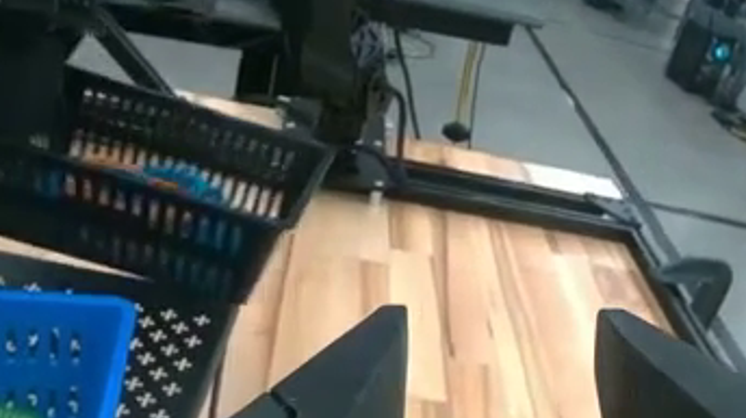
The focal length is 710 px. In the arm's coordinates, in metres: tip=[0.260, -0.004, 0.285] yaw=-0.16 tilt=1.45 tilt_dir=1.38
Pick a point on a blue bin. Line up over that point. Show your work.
Blue bin: pixel (18, 349)
Where the gripper would land: below the picture
Offset right in the picture ≈ -0.138 m
Offset up in the picture ≈ 0.113 m
Picture right, in the arm's axes = (cos(yaw), sin(yaw)) = (cos(-0.16), sin(-0.16)) = (0.987, -0.159)
Picture up, in the arm's axes = (-sin(yaw), cos(yaw)) = (0.159, 0.987)
Move = offset right × picture right + offset up × picture up = -0.138 × (0.987, -0.159) + 0.113 × (0.159, 0.987) = (-0.118, 0.133) m
New position = tip + move = (0.260, -0.004) + (-0.118, 0.133) = (0.142, 0.129) m
Length of the move = √((-0.118)² + 0.133²) = 0.178 m
Lined up before the move (within 0.02 m)? 0.178 ≥ 0.02, so no
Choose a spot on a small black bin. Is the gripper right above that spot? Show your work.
Small black bin: pixel (61, 196)
Where the gripper would land: below the picture
Offset right in the picture ≈ -0.170 m
Offset up in the picture ≈ 0.213 m
Picture right, in the arm's axes = (cos(yaw), sin(yaw)) = (cos(-0.16), sin(-0.16)) = (0.987, -0.159)
Picture up, in the arm's axes = (-sin(yaw), cos(yaw)) = (0.159, 0.987)
Move = offset right × picture right + offset up × picture up = -0.170 × (0.987, -0.159) + 0.213 × (0.159, 0.987) = (-0.134, 0.237) m
New position = tip + move = (0.260, -0.004) + (-0.134, 0.237) = (0.126, 0.233) m
Length of the move = √((-0.134)² + 0.237²) = 0.272 m
Lined up (within 0.02 m)? 0.272 ≥ 0.02, so no
